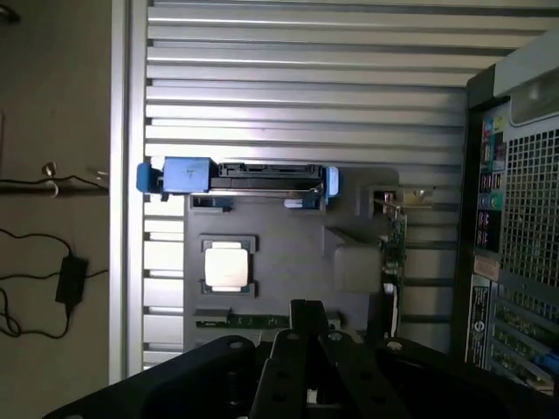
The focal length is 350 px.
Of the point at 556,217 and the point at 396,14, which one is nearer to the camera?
the point at 556,217

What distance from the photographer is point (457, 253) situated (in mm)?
340

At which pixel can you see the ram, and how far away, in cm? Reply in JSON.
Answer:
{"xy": [238, 321], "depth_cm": 34.4}

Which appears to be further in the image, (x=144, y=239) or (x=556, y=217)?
(x=144, y=239)

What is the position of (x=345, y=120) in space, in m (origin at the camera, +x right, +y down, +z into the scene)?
(0.069, -0.096, 0.353)

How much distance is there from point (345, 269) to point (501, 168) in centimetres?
19.1

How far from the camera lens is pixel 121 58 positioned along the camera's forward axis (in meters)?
0.354

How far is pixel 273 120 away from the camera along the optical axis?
35.6 cm

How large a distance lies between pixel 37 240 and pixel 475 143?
1.403 meters

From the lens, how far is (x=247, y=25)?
1.158 ft

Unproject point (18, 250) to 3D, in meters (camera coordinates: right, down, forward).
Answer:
(-0.947, 0.133, 1.238)

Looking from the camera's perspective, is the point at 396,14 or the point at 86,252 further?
the point at 86,252

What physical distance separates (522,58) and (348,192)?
174 mm

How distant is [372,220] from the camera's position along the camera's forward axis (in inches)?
13.68

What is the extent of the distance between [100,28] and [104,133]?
1.197 ft

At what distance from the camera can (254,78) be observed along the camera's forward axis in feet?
1.163

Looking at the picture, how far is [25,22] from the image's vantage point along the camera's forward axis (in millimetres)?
1200

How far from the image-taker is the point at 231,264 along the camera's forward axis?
339 mm
